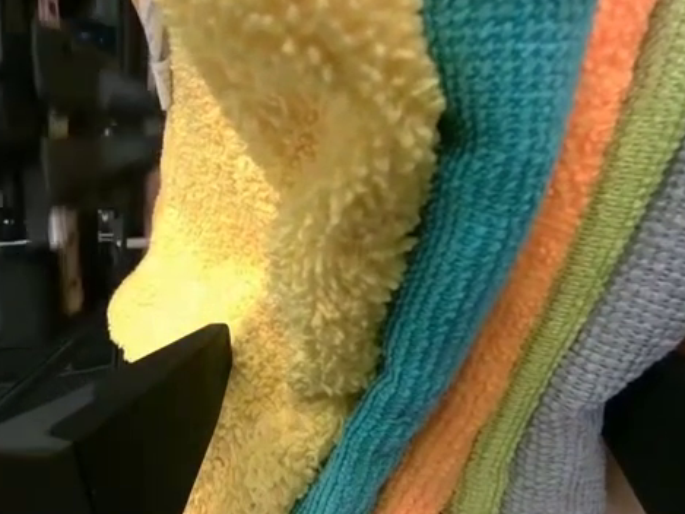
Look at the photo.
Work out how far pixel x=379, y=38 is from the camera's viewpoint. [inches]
2.6 inches

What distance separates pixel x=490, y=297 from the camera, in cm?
7.0 centimetres

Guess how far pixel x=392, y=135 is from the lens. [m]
0.066 metres

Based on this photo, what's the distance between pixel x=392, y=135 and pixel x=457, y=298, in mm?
26 millimetres

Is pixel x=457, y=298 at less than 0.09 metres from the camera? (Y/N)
Y

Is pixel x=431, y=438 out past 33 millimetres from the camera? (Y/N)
Y

